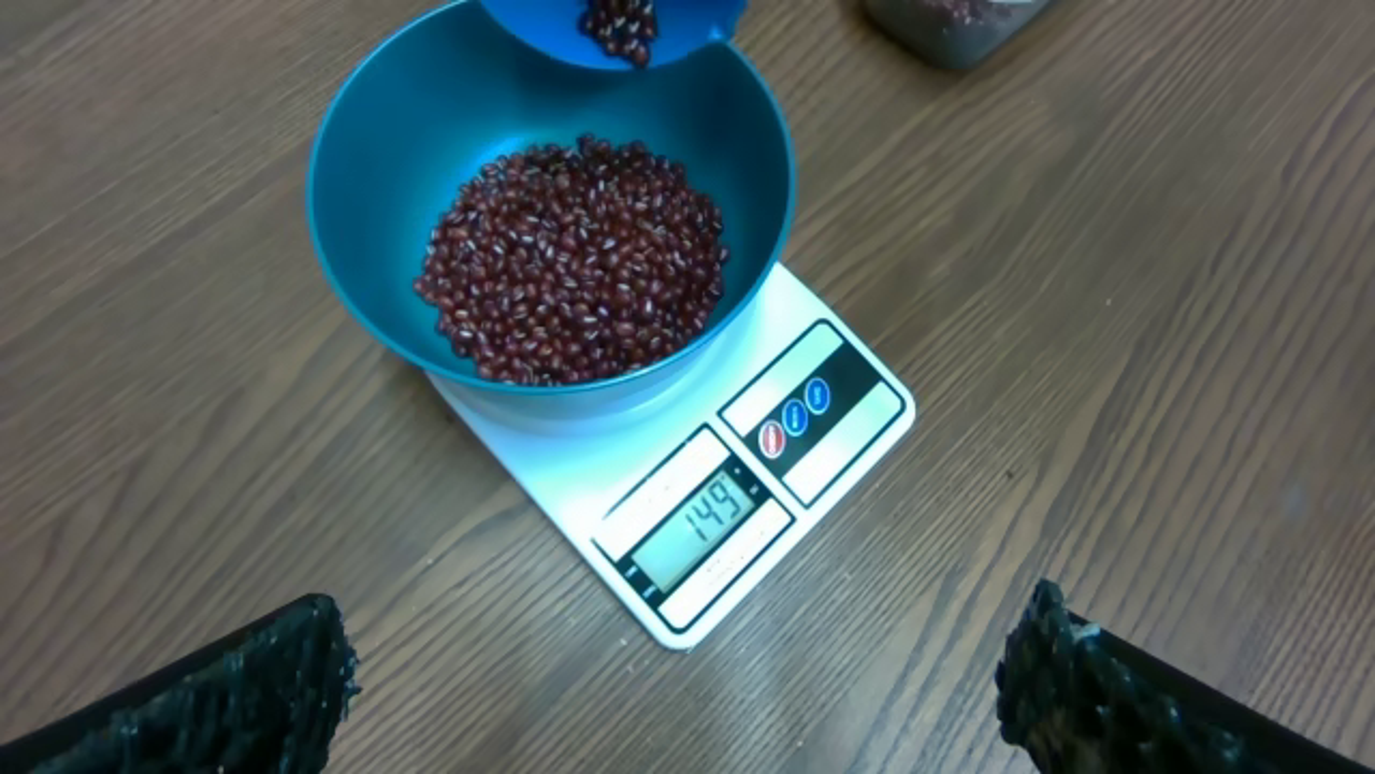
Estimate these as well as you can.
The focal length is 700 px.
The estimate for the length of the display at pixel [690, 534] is two inches.
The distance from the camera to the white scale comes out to eleven inches.
